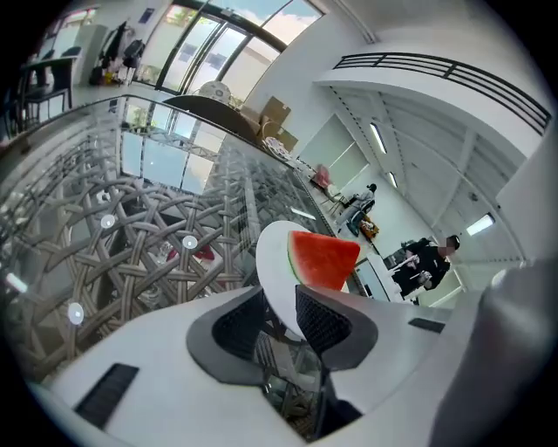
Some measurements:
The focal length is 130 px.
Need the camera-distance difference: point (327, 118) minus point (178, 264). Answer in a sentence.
Subtracting the depth of point (178, 264) from that of point (327, 118) gives 3.03 m.

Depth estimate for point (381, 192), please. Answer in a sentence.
Point (381, 192) lies at roughly 4.33 m from the camera.

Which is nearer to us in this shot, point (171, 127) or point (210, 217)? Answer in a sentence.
Of point (171, 127) and point (210, 217), the camera is closer to point (210, 217).

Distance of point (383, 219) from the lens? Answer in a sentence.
From the viewpoint of this photo, point (383, 219) is 4.28 m away.

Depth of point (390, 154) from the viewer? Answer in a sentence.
The distance between the lens and point (390, 154) is 2.91 m.

